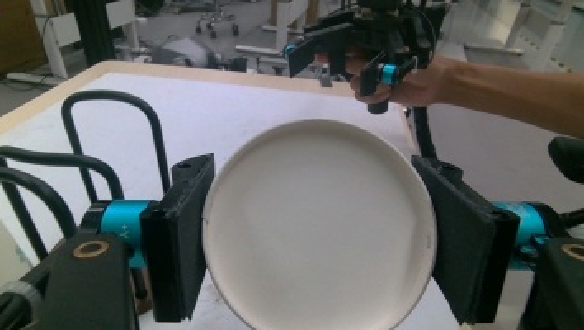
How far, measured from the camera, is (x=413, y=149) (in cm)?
47.3

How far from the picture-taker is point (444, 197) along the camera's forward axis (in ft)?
0.268

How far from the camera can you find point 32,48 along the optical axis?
223.9 centimetres

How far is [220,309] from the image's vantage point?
25.3 centimetres

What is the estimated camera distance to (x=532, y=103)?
1.292 ft

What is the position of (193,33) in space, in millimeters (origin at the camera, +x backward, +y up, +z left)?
(-3004, 1095, 823)

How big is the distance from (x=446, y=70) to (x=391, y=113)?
17.2cm

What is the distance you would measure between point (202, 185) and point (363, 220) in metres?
0.039

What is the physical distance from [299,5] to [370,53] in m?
2.808

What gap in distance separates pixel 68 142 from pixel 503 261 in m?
0.471

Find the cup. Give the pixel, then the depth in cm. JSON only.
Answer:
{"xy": [319, 231], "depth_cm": 8.1}

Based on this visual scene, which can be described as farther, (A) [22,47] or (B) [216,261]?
(A) [22,47]

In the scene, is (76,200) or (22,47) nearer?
(76,200)

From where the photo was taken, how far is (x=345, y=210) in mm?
81

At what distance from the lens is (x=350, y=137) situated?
8.0 centimetres

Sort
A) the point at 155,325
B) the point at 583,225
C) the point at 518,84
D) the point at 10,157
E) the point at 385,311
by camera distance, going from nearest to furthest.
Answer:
the point at 385,311 < the point at 10,157 < the point at 155,325 < the point at 518,84 < the point at 583,225

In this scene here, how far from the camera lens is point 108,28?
4.293ft

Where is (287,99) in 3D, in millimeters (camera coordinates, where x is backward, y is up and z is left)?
(-577, 104, 7)
